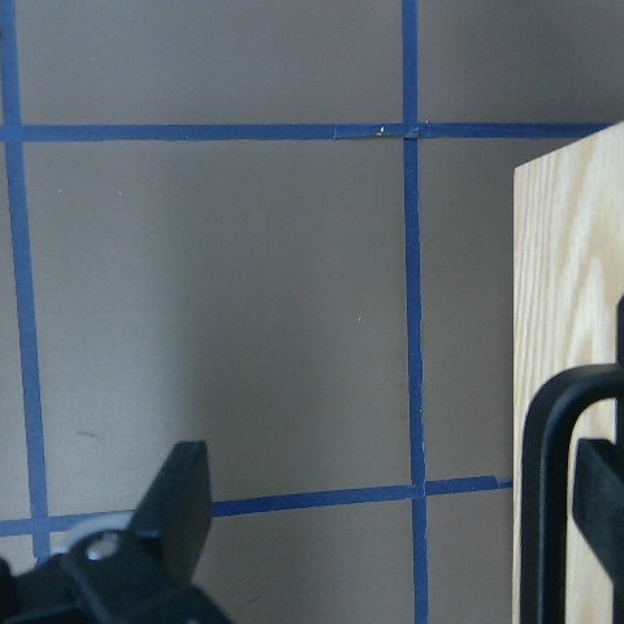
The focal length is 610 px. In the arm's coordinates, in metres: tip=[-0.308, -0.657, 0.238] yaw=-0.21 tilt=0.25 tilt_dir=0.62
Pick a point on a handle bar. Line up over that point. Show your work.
Handle bar: at (544, 495)
Going straight down, the gripper lands at: (312, 361)
Error right in the picture ~ 0.034 m
Error up in the picture ~ -0.006 m
Picture right, in the arm's axes = (cos(yaw), sin(yaw)) = (cos(-0.21), sin(-0.21)) = (0.978, -0.208)
Picture up, in the arm's axes = (-sin(yaw), cos(yaw)) = (0.208, 0.978)
Move = error right * picture right + error up * picture up = 0.034 * (0.978, -0.208) + (-0.006) * (0.208, 0.978) = (0.032, -0.013) m
New position = tip + move = (-0.308, -0.657) + (0.032, -0.013) = (-0.276, -0.670) m
Distance to move = sqrt(0.032**2 + (-0.013)**2) = 0.035 m
Lined up to begin with (within 0.02 m)? 0.035 >= 0.02, so no
